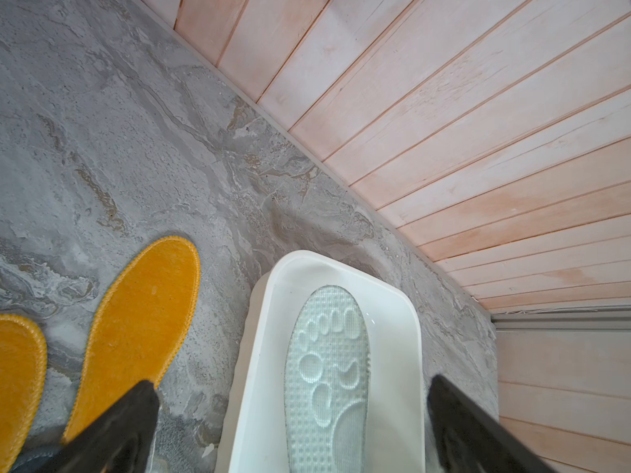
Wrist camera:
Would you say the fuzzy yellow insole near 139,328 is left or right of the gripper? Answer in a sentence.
For alignment with the fuzzy yellow insole near 139,328, the direction of travel is left.

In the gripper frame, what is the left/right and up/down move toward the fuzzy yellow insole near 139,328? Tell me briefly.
It's 5.4 in left and 3.6 in down.

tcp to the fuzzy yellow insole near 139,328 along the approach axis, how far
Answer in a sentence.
The approach depth from the fingertips to the fuzzy yellow insole near 139,328 is about 4.8 in.

